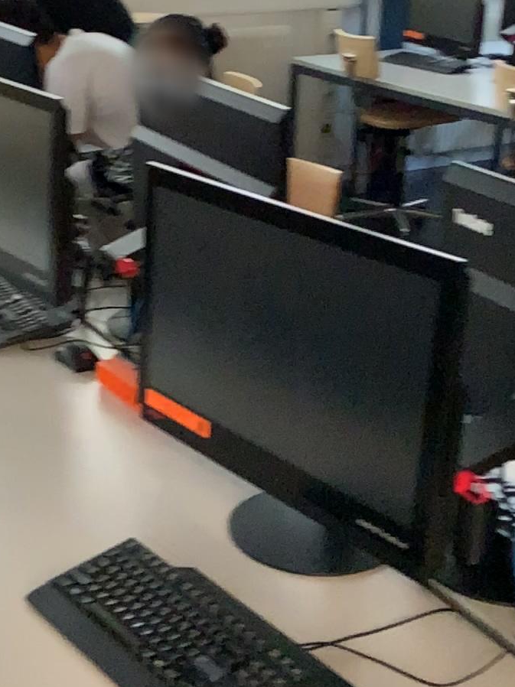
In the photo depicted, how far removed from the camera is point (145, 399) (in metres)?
2.01

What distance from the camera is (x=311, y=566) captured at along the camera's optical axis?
5.32 feet

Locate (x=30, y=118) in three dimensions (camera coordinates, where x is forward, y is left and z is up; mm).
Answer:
(2327, 436, 432)

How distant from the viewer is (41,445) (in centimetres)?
193

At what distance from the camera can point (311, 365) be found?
1.52 metres

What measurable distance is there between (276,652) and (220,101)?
49.6 inches

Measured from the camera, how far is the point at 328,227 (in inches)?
59.0

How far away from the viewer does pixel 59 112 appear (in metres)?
2.25

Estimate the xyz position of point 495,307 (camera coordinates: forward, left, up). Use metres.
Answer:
(1.59, -0.31, 0.05)

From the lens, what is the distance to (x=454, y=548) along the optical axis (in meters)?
1.56

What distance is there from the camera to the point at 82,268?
7.69ft

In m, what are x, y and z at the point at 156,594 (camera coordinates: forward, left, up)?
(1.49, 0.12, -0.31)

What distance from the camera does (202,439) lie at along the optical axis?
6.20 ft
